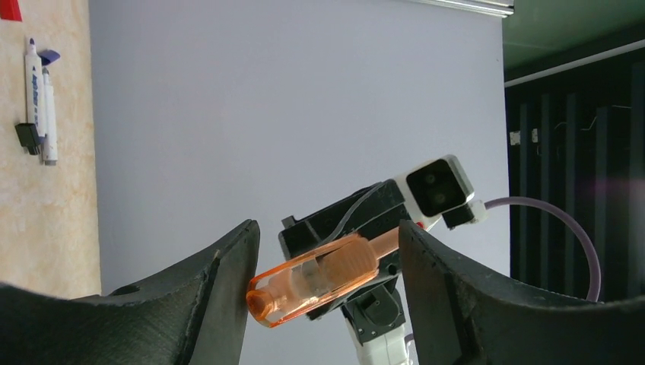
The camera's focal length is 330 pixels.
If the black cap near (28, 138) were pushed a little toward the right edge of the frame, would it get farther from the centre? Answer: No
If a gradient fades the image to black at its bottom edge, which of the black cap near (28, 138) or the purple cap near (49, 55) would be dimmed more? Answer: The black cap
